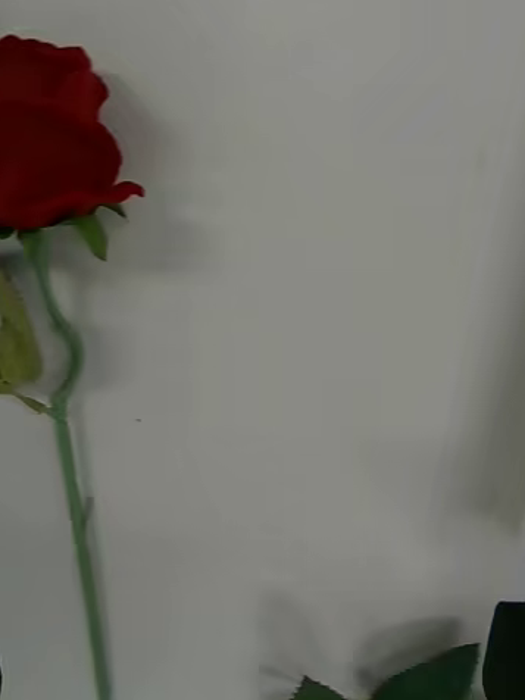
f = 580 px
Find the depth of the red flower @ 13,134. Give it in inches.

7.3

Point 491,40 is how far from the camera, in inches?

8.3

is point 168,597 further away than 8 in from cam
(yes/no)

yes

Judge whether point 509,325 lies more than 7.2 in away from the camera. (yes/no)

yes

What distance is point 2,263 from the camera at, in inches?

9.9

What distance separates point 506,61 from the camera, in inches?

8.4

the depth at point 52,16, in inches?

8.9

